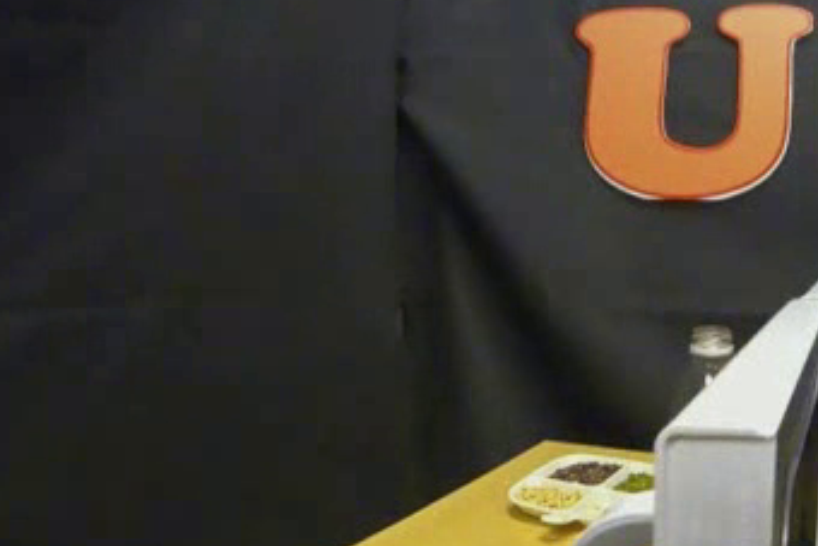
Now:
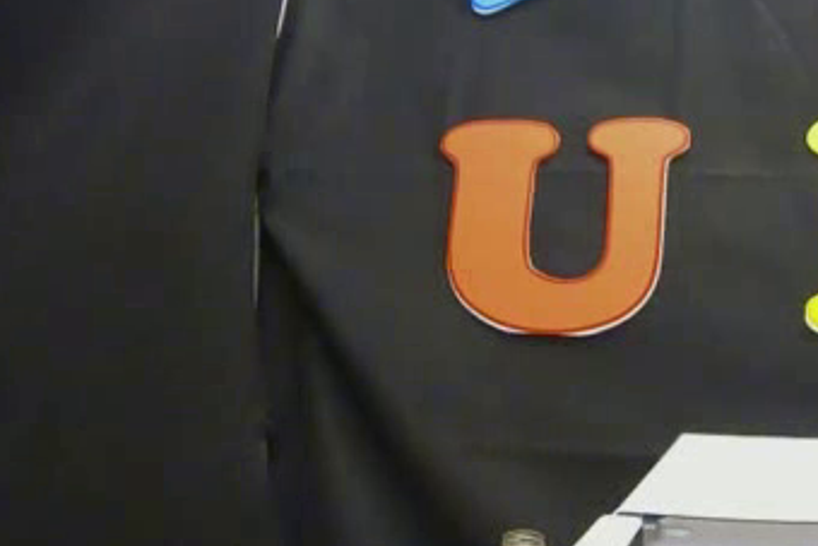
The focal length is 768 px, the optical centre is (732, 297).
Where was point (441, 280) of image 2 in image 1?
[579, 152]
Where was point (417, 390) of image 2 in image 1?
[555, 259]
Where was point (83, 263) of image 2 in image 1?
[225, 139]
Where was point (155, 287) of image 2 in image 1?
[297, 163]
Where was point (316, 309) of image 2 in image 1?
[454, 185]
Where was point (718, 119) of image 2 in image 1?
out of view
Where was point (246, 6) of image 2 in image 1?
out of view
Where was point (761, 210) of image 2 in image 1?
out of view
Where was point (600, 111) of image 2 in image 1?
out of view
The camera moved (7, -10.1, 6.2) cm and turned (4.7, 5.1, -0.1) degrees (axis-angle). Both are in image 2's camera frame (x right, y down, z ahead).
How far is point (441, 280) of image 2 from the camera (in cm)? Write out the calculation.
In image 1: (579, 152)
Lens distortion: too large to triangulate
Estimated depth ~ 84.7 cm
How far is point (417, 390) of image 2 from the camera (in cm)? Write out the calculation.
In image 1: (555, 259)
Lens distortion: too large to triangulate
Estimated depth ~ 83.5 cm
